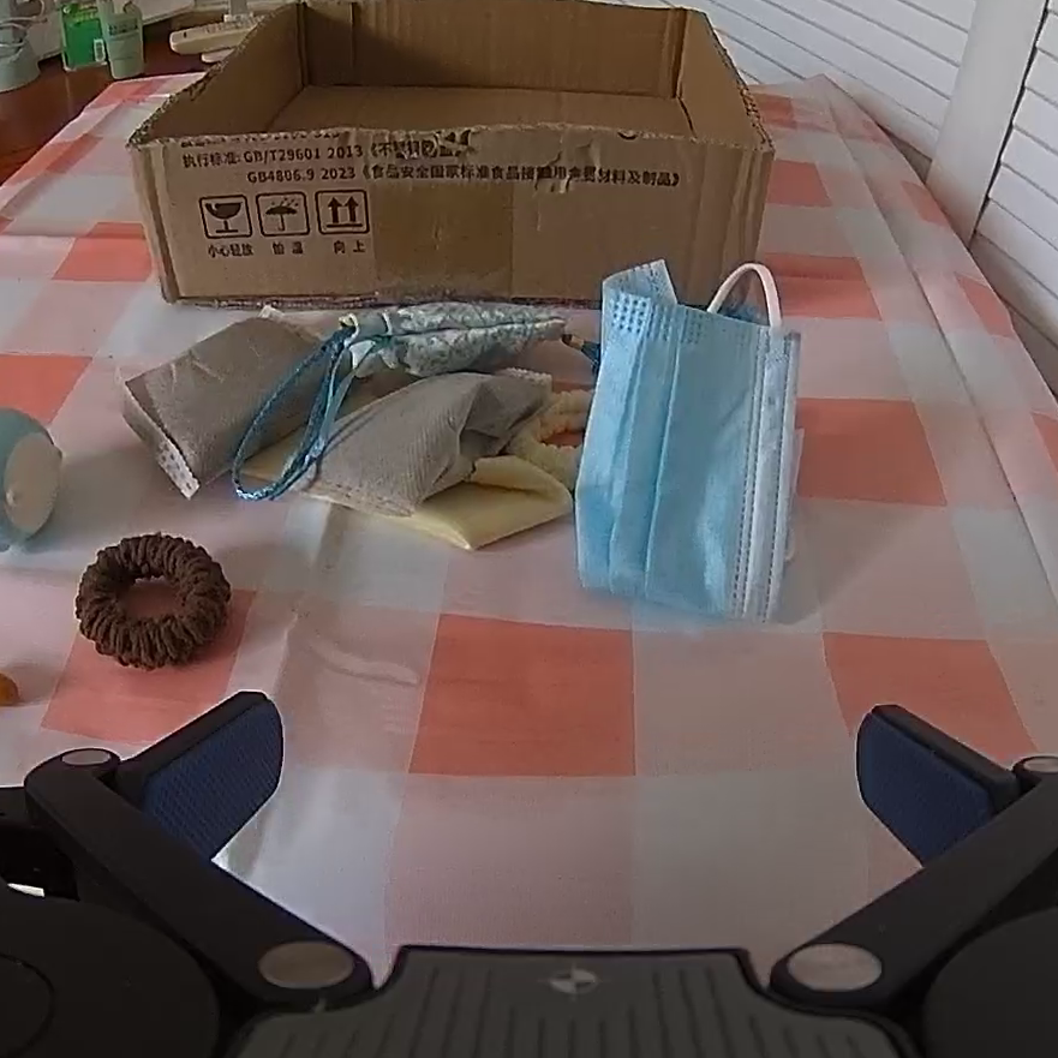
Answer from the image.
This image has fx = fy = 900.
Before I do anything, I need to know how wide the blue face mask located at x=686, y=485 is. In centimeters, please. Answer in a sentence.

The true width of the blue face mask located at x=686, y=485 is 6.2 cm.

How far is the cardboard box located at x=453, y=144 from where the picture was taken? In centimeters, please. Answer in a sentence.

From where the picture was taken, the cardboard box located at x=453, y=144 is about 31.0 cm away.

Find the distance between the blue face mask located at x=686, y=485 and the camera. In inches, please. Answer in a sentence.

The z-distance from the camera to the blue face mask located at x=686, y=485 is 10.1 in.

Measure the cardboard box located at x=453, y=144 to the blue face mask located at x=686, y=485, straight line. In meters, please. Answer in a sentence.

The actual distance between the cardboard box located at x=453, y=144 and the blue face mask located at x=686, y=485 is close to 0.158 m.

